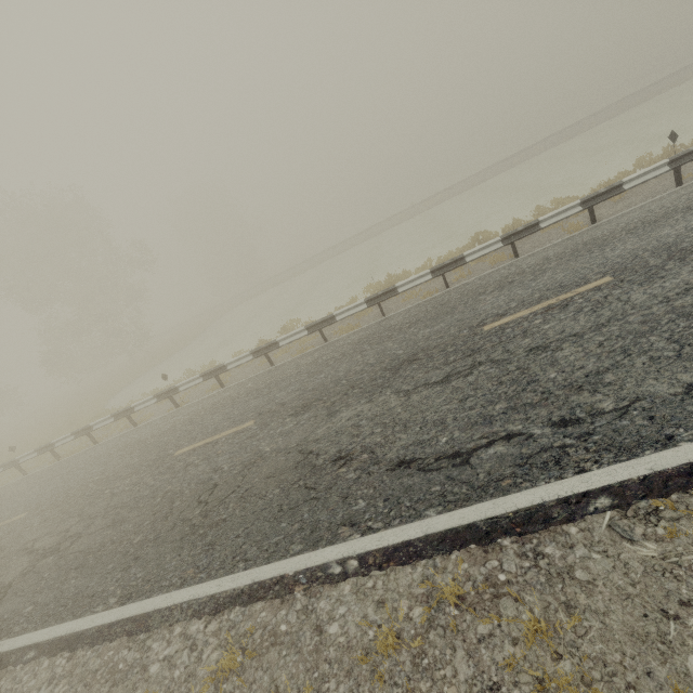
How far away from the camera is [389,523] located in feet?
12.5

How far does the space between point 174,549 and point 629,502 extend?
5667mm

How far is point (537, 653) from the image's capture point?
2477 mm

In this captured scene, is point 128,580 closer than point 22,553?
Yes

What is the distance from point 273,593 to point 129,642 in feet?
6.76

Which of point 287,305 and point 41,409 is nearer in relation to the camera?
point 287,305

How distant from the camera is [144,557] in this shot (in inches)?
209

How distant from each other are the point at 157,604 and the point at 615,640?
15.9 ft

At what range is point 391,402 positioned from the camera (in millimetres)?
5777

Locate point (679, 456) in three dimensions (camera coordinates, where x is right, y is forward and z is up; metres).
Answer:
(2.92, 3.04, -0.96)

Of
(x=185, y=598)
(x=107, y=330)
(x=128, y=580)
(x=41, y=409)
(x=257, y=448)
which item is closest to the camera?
(x=185, y=598)

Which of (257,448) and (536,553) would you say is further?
(257,448)

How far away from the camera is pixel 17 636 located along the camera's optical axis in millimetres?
5129

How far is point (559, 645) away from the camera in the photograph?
2.46 metres

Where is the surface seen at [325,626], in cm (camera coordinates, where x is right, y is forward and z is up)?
(-20, 332, -268)

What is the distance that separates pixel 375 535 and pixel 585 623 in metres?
1.90

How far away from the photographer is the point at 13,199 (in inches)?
1063

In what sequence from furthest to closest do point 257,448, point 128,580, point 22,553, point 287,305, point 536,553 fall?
point 287,305 > point 22,553 > point 257,448 > point 128,580 > point 536,553

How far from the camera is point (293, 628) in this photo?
3.44 meters

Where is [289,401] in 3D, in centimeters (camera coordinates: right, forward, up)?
(-127, 777, -123)

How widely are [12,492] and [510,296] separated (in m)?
17.2

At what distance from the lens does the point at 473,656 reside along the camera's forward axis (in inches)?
103

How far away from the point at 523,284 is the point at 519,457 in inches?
193
